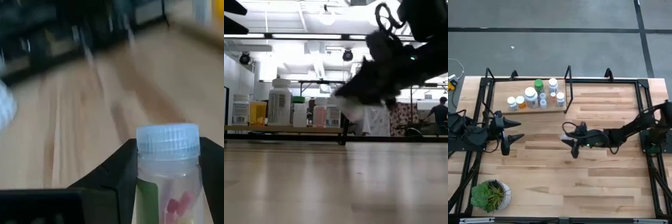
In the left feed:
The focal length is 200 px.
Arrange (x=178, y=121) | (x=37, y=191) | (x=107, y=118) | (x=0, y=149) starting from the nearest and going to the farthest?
(x=37, y=191)
(x=178, y=121)
(x=107, y=118)
(x=0, y=149)

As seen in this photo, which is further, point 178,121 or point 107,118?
point 107,118

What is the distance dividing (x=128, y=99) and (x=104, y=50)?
0.22 m

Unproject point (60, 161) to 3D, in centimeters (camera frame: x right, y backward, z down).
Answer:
(-6.1, -26.3, 6.2)

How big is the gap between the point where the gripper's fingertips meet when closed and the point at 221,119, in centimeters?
13.8

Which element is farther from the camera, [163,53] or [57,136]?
[163,53]

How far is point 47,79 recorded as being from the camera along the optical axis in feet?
1.55

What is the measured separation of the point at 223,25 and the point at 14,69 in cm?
48.0

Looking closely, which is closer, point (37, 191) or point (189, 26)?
point (37, 191)

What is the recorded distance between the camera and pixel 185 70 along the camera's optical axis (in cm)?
30.3

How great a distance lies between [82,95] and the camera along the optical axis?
36.3 cm

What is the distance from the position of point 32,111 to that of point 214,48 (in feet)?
1.10

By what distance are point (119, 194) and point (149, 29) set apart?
1.563 feet

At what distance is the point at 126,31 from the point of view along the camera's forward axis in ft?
1.52

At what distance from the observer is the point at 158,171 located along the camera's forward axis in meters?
0.09

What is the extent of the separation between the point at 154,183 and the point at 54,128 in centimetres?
25.1

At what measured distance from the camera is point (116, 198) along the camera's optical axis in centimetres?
6.1

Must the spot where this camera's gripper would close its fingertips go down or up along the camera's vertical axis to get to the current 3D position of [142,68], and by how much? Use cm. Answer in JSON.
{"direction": "up", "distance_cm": 9.7}

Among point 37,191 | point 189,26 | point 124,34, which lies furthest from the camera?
point 124,34

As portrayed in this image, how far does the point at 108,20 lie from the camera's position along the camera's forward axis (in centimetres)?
47.5

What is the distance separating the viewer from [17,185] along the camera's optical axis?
0.863ft

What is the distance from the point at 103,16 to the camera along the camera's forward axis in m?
0.47

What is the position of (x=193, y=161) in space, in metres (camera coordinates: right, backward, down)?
(0.039, -0.090, 0.024)

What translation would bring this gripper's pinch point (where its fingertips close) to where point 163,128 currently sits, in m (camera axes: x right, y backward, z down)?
(-0.007, 0.012, -0.010)

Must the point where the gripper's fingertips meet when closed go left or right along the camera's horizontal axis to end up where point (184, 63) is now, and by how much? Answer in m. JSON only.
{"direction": "right", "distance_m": 0.088}

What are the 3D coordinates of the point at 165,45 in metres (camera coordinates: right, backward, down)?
(0.107, -0.387, -0.132)
